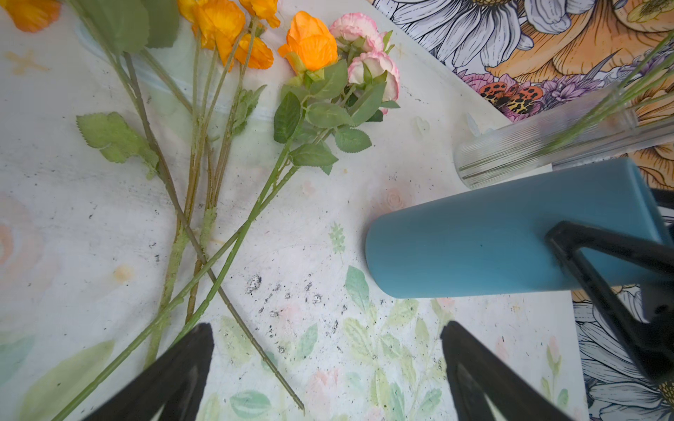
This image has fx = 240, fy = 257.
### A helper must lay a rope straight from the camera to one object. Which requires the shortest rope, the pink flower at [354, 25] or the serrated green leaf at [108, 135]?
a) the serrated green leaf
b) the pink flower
a

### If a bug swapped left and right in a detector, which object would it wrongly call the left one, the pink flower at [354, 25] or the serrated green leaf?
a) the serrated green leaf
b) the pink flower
b

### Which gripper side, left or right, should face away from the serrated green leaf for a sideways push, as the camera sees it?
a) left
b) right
b

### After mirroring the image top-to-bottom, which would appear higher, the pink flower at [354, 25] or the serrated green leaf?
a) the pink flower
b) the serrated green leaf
b

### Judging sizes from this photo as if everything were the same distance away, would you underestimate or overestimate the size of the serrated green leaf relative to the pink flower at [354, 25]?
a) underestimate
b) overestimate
b

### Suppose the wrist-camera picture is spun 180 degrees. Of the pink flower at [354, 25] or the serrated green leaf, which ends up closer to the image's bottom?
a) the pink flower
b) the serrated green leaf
a

